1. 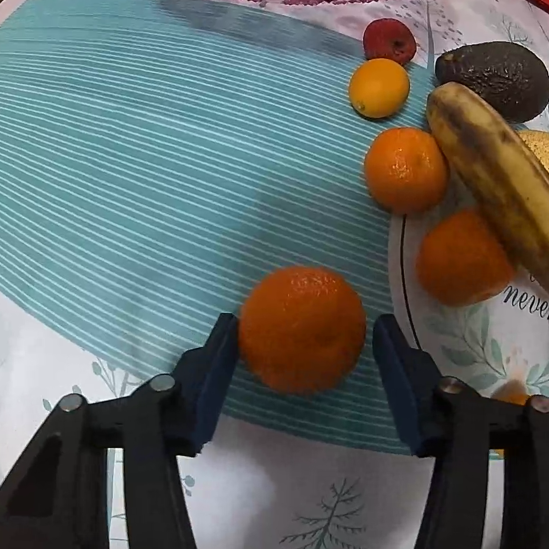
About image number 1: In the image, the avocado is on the right.
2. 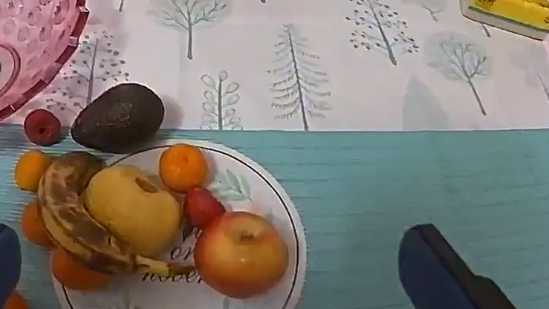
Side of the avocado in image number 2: left.
